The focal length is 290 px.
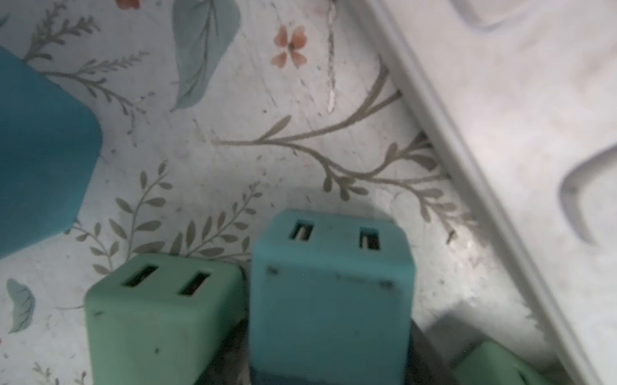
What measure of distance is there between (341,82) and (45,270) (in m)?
0.133

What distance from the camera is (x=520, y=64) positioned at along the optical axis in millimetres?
43

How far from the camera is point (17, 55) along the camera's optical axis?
9.4 centimetres

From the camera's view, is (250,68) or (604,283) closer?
(604,283)

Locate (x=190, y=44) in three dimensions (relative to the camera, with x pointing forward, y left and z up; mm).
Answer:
(82, 34, 40)

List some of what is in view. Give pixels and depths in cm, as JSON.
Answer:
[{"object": "teal cube plug", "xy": [331, 306], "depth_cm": 7.0}]

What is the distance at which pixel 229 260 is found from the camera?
103 millimetres

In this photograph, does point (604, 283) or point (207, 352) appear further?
point (207, 352)

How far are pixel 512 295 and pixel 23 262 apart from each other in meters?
0.178

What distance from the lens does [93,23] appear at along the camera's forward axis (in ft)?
0.282

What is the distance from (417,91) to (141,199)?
0.095 meters

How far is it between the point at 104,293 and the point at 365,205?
0.259ft

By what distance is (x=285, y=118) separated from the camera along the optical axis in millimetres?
84

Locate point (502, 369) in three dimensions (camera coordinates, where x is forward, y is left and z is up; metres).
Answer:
(0.080, -0.054, -0.046)

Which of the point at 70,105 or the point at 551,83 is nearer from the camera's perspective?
the point at 551,83

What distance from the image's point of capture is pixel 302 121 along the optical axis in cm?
8.3

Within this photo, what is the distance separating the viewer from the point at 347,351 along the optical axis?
7.2 centimetres

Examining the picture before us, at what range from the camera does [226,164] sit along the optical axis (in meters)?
0.092
